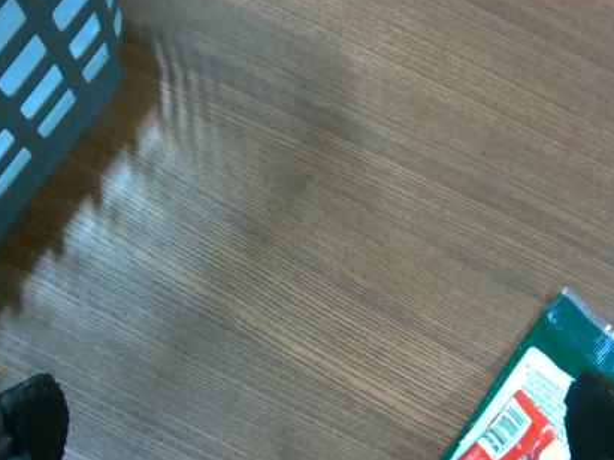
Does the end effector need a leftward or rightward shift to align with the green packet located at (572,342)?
right
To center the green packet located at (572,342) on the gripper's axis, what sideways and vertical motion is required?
154 mm right, 117 mm down
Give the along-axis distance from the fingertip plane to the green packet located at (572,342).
162 mm
